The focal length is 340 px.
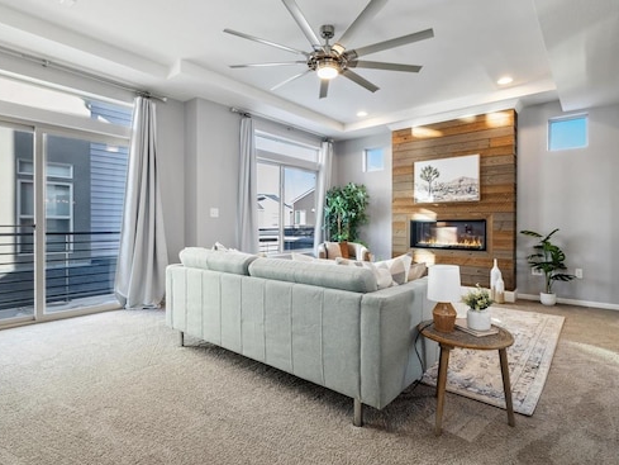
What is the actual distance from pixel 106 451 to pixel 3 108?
12.3 ft

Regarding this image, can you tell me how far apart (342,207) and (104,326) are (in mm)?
4228

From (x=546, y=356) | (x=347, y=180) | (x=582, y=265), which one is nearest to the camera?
(x=546, y=356)

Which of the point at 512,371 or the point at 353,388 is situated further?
the point at 512,371

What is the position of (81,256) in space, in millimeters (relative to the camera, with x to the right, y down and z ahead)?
(-2821, 296, 4426)

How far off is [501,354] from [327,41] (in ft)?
9.15

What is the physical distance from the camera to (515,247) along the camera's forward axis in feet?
16.2

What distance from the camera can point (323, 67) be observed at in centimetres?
304

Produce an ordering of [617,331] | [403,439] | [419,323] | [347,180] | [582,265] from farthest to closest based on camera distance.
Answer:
[347,180]
[582,265]
[617,331]
[419,323]
[403,439]

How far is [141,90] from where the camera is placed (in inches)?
181

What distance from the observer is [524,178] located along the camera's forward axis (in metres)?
4.99

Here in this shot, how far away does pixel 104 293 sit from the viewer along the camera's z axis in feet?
15.2

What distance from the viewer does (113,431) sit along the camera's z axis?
1903 mm

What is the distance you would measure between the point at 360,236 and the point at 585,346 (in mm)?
4300

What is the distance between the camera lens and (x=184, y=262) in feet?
10.7

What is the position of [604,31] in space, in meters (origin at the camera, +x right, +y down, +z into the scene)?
(2.42, -1.65, 2.69)

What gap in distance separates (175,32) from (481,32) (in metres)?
3.02

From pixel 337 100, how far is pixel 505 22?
256 centimetres

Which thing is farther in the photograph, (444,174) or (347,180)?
(347,180)

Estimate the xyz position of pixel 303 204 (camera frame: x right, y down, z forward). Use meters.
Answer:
(-0.11, -0.56, 6.84)

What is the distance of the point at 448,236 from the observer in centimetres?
556

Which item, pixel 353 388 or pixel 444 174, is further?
pixel 444 174

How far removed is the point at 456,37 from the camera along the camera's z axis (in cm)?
337
